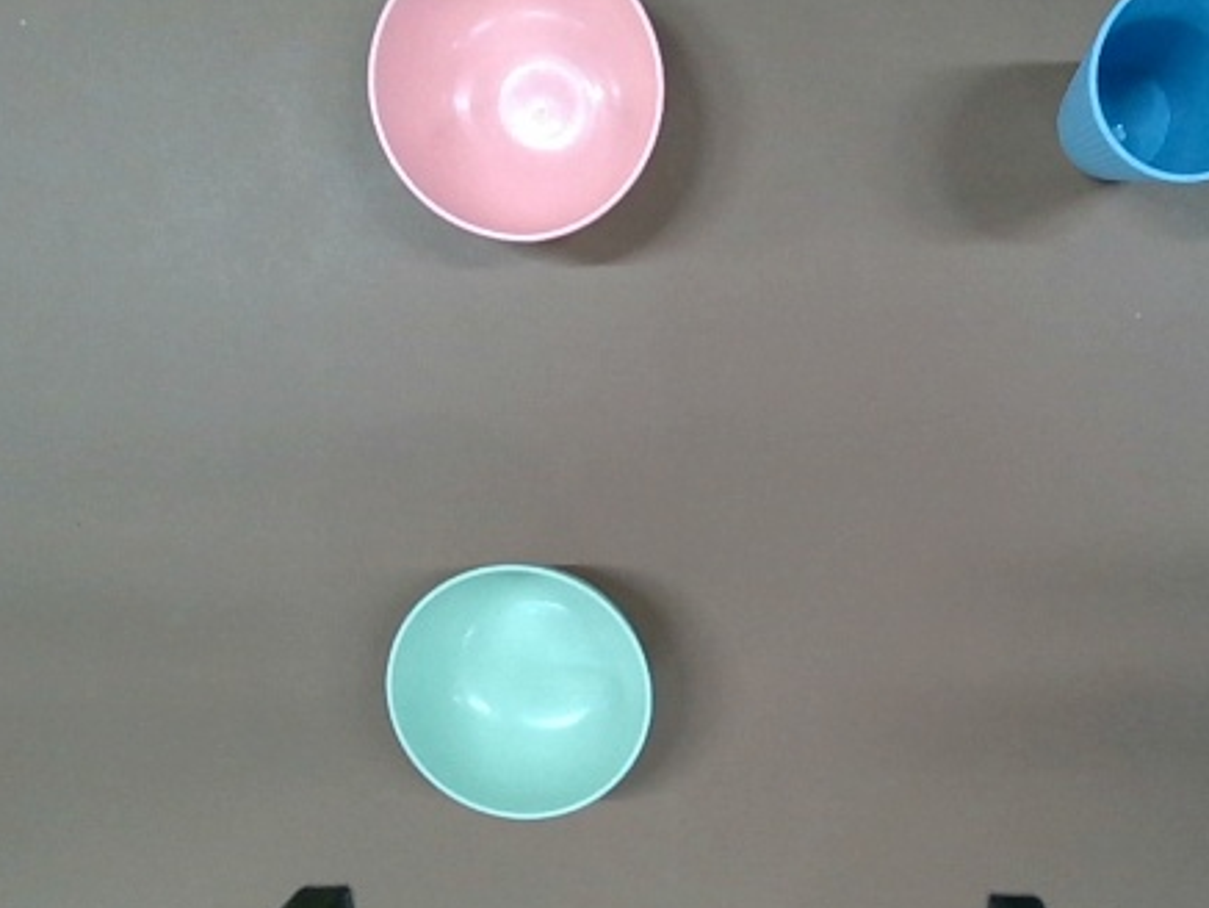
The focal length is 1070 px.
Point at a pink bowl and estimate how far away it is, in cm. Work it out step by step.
Location: (513, 53)
Opposite edges: (369, 84), (662, 84)
Size in pixels = 662 - 369 = 293 px
Real size ≈ 13.4 cm
Depth = focal length * real size / size in pixels = 1070 * 13.4 / 293 = 48.9 cm
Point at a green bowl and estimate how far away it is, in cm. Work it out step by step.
Location: (518, 676)
Opposite edges: (388, 692), (651, 692)
Size in pixels = 651 - 388 = 263 px
Real size ≈ 13.6 cm
Depth = focal length * real size / size in pixels = 1070 * 13.6 / 263 = 55.3 cm
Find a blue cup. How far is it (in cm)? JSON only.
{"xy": [1182, 87], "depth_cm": 50.4}
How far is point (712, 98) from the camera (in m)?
0.531
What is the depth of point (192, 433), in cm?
57.2
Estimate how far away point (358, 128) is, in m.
0.540
